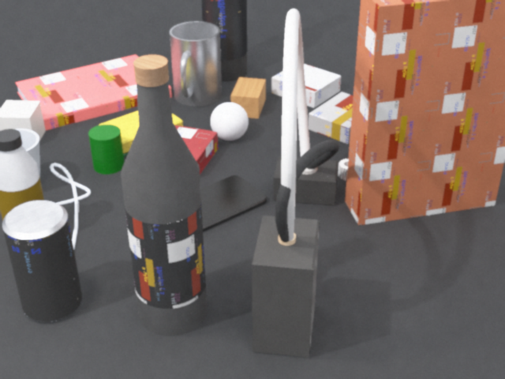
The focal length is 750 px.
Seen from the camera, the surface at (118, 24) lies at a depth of 59.7 in.
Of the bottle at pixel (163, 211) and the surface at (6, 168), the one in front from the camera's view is the bottle at pixel (163, 211).
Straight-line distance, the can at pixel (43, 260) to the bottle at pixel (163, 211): 6.0 in.
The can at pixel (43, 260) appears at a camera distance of 30.3 in.
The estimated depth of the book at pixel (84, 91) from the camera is 48.5 in.
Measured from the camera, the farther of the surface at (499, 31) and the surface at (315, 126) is the surface at (315, 126).
